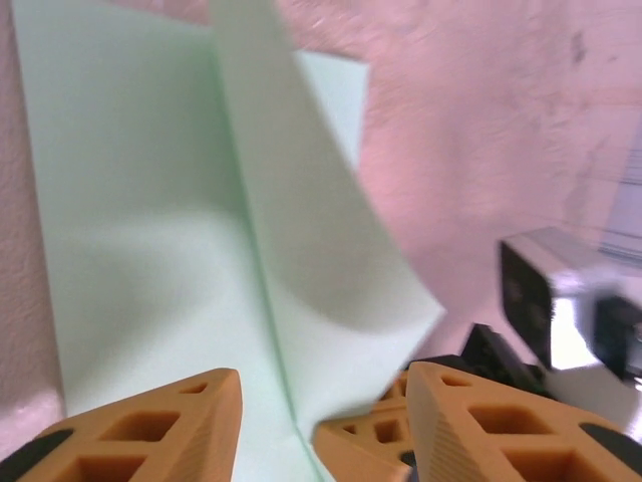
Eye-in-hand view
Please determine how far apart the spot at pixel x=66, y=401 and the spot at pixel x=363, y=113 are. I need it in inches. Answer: Roughly 4.9 in
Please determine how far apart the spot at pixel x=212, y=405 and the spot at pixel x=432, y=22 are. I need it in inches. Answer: Roughly 6.2 in
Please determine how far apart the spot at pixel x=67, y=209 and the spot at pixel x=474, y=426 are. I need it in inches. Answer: Roughly 3.6 in
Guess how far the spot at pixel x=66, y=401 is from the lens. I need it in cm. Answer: Roughly 9.5 cm
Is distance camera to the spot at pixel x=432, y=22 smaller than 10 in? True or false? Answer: True
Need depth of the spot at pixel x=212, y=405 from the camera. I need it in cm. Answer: Roughly 7.2 cm
